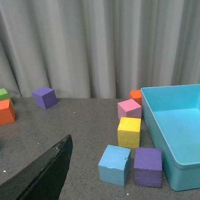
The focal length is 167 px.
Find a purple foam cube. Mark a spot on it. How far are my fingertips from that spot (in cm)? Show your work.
Where the fingertips would meet: at (136, 139), depth: about 10.0 cm
Purple foam cube: at (148, 166), depth: about 34.3 cm
Forward = object depth - fingertip depth = 34.3 - 10.0 = 24.3 cm
Right of the fingertips: about 4.4 cm
Down from the fingertips: about 11.2 cm
Distance = sqrt(forward^2 + right^2 + down^2) = sqrt(24.3^2 + 4.4^2 + 11.2^2) = 27.1 cm
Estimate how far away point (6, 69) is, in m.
0.654
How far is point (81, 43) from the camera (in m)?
0.609
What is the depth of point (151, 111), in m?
0.440
